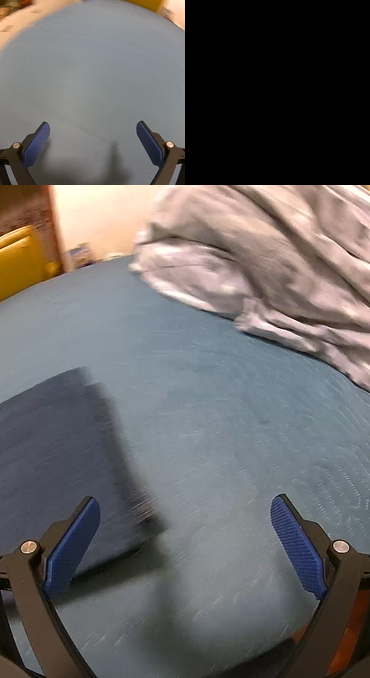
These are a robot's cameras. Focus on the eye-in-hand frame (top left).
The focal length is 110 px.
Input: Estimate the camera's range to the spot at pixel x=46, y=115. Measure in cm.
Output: ~16.9 cm
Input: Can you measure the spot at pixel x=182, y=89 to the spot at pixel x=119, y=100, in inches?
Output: ~9.4 in
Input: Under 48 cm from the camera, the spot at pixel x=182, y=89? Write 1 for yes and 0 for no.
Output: 1
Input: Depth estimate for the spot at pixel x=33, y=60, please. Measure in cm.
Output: ~24.3 cm
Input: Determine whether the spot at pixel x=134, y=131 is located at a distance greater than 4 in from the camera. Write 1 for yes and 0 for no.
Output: 1
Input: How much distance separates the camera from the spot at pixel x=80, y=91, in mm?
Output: ~203 mm
